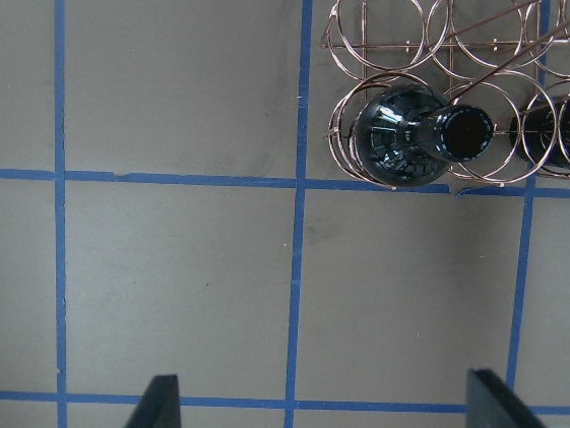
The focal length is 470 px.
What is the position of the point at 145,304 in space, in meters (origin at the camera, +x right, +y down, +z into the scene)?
(-0.146, 0.095, 0.495)

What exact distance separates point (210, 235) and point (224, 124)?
11.4 centimetres

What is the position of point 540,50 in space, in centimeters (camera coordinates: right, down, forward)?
(25.6, -16.4, 46.5)

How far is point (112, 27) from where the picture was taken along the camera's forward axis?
45.9cm

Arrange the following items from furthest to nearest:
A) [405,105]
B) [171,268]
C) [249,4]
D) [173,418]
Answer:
[171,268] → [249,4] → [405,105] → [173,418]

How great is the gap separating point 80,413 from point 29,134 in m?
0.299

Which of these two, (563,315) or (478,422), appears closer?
(478,422)

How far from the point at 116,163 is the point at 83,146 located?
0.118 feet

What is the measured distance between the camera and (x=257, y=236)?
487 millimetres

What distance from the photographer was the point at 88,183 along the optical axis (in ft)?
1.570

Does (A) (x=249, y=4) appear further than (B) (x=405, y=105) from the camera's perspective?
Yes

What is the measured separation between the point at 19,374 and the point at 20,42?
34.5 centimetres

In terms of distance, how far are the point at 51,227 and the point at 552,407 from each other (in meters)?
0.569

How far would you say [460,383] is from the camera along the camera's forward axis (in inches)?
20.01

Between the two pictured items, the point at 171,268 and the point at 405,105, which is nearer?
the point at 405,105

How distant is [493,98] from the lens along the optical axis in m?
0.469

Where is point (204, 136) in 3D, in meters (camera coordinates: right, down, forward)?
(-0.081, -0.078, 0.473)

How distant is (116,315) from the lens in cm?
49.7

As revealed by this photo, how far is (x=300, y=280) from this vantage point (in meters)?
0.493

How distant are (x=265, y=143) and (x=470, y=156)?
0.275m

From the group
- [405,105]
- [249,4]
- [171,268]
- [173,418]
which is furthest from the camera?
[171,268]

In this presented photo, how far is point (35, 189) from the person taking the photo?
479 mm

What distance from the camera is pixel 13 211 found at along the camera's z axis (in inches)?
18.97
